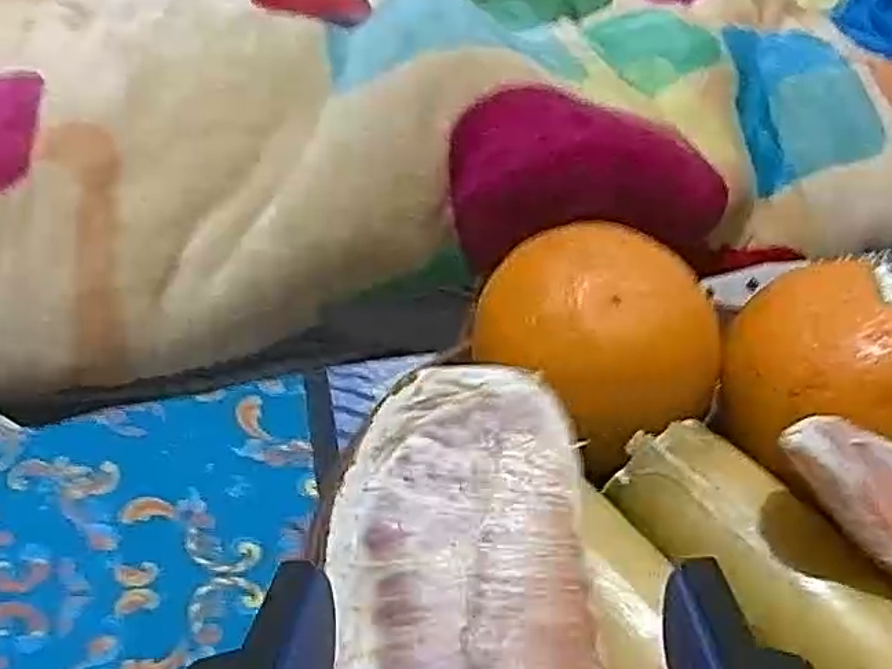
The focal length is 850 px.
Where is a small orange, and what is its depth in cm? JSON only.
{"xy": [598, 309], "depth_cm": 19.6}
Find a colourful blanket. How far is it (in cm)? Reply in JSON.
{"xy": [62, 123], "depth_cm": 38.1}
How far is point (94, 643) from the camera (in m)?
0.176
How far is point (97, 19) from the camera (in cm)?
44.2
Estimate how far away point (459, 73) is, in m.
0.391
